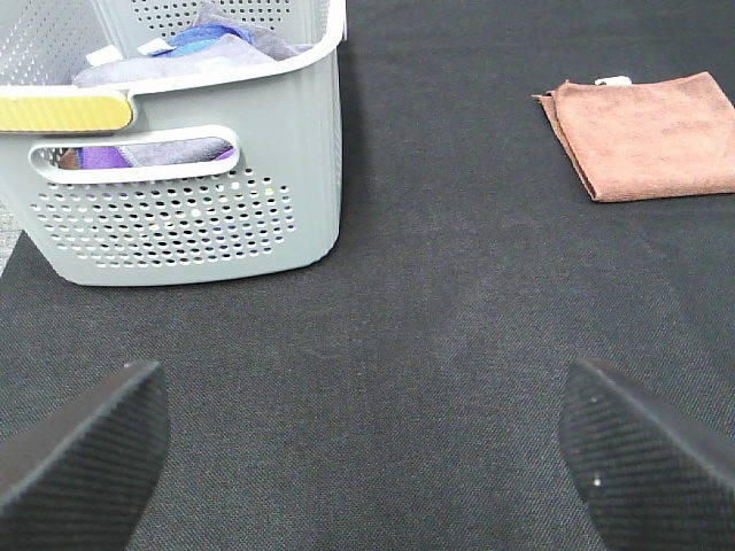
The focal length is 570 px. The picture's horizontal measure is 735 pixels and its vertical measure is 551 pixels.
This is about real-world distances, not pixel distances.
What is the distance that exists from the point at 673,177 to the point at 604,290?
135 millimetres

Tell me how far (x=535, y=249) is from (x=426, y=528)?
0.226 meters

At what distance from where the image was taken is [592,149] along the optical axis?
1.667 feet

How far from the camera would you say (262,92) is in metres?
0.305

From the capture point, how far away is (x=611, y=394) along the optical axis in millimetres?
98

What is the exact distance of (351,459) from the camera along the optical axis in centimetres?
34.8

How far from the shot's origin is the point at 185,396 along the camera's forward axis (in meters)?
0.378

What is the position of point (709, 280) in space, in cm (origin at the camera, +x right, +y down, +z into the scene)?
(25.6, 2.3, 42.7)

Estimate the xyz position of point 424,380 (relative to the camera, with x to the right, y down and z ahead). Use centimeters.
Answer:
(3.9, 8.7, 37.9)

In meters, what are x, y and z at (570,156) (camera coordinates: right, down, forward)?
(0.186, -0.085, 0.517)

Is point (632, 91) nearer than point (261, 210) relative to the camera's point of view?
No

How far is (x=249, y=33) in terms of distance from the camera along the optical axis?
1.715ft

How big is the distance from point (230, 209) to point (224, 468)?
162 millimetres

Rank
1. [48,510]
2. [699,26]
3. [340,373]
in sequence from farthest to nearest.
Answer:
1. [699,26]
2. [340,373]
3. [48,510]

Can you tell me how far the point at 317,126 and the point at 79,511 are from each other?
28.4 centimetres

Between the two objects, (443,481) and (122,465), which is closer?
(122,465)

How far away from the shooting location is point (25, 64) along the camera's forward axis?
44.0 cm

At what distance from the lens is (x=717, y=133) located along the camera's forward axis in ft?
1.688

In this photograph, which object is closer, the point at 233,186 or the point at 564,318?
the point at 233,186

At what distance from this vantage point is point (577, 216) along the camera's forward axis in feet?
1.552

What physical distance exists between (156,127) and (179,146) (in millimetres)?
78

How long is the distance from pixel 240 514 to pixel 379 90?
426 mm

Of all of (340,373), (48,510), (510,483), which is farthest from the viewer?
(340,373)
